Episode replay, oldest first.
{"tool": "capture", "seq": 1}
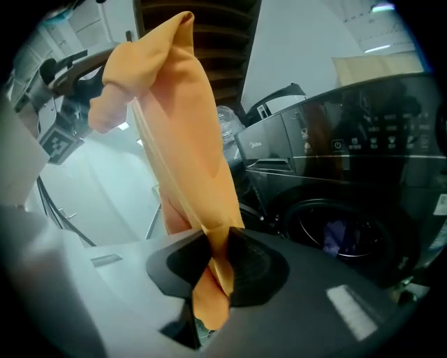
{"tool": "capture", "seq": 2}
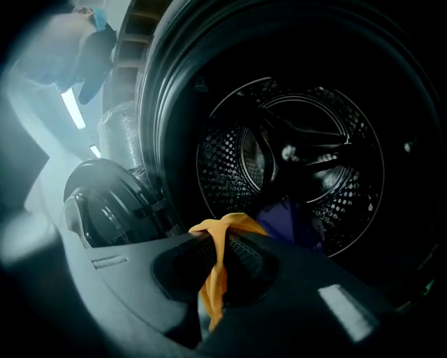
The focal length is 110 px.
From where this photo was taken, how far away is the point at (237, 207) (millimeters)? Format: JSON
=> {"value_mm": 476}
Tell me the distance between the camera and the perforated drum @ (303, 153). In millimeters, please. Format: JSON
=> {"value_mm": 382}
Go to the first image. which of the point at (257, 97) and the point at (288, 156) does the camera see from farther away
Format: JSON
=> {"value": "point at (257, 97)"}
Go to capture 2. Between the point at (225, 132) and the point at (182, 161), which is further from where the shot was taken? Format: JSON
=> {"value": "point at (225, 132)"}
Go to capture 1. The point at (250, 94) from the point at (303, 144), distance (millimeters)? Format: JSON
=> {"value_mm": 1553}
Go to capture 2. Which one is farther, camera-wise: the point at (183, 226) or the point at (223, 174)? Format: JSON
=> {"value": "point at (223, 174)"}
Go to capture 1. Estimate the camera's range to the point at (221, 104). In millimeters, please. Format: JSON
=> {"value_mm": 1400}
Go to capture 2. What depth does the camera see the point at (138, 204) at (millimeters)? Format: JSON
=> {"value_mm": 206}
